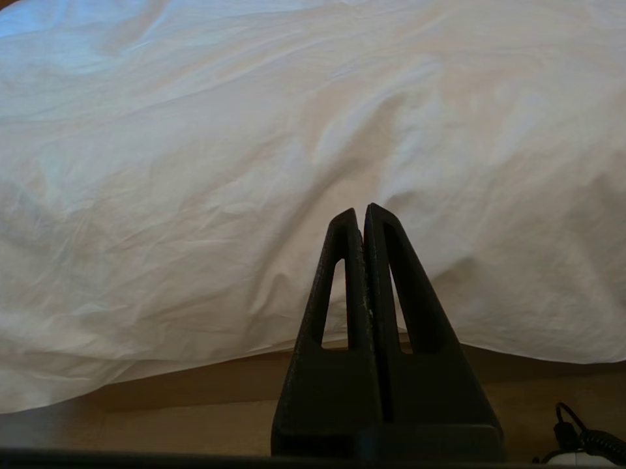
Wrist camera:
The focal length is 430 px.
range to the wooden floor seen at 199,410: 32.1 inches
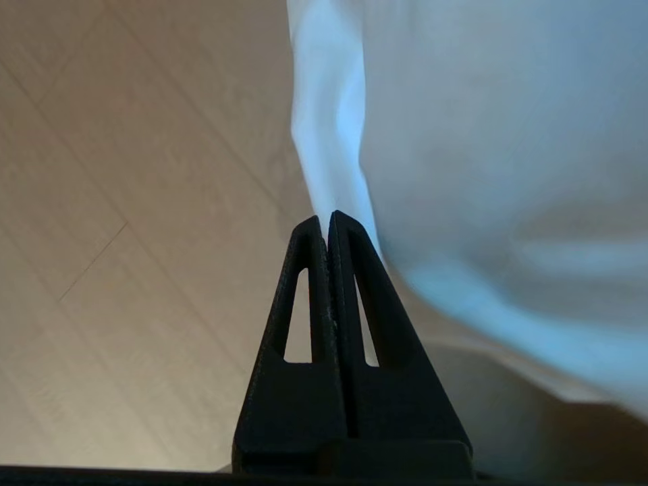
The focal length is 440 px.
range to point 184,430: 28.3 inches
